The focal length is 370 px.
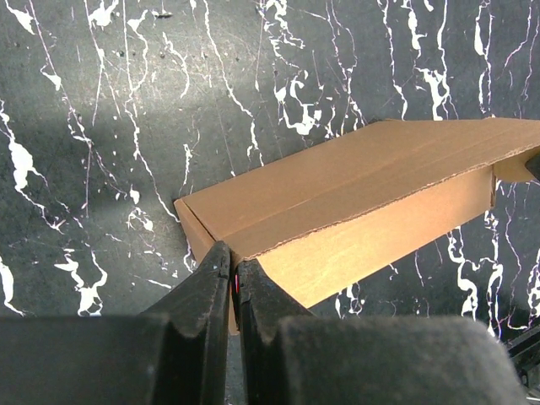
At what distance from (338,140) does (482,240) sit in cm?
21.7

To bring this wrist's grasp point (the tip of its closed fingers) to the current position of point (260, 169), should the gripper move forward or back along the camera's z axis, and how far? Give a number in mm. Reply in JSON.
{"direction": "forward", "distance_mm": 111}

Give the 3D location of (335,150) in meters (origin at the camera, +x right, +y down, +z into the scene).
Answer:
(0.044, -0.036, 0.255)

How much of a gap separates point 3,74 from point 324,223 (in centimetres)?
19.4

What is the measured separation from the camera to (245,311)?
7.9 cm

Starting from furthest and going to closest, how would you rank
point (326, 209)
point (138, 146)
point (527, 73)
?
point (527, 73), point (138, 146), point (326, 209)

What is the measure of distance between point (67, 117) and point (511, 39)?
37.8 cm

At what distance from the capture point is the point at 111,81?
215mm

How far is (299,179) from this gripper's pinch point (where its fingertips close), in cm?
7.7

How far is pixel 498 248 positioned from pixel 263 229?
35.4 centimetres

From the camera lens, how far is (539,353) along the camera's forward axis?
0.472m

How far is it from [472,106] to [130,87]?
29.6 cm

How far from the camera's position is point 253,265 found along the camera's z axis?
0.115 m

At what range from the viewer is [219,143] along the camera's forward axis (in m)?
0.252

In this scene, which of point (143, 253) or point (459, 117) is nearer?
point (143, 253)

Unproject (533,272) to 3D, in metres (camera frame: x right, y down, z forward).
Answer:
(0.301, 0.081, 0.440)

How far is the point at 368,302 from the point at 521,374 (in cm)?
27.6

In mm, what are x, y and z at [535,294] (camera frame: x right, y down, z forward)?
(311, 109, 451)

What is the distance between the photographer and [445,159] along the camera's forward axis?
0.608 feet

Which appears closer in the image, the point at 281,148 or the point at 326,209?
the point at 326,209

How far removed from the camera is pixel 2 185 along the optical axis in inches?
7.93

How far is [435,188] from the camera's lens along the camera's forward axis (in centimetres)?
21.7

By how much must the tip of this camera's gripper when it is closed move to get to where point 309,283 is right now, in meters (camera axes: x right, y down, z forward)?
(0.036, 0.024, 0.046)

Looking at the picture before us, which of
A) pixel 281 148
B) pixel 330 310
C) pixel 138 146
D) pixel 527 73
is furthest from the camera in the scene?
pixel 527 73

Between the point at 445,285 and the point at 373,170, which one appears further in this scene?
the point at 445,285

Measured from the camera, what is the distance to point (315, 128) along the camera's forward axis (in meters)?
0.282

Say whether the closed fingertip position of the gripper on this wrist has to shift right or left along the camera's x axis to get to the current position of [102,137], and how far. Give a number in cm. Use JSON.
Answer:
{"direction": "left", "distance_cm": 8.9}
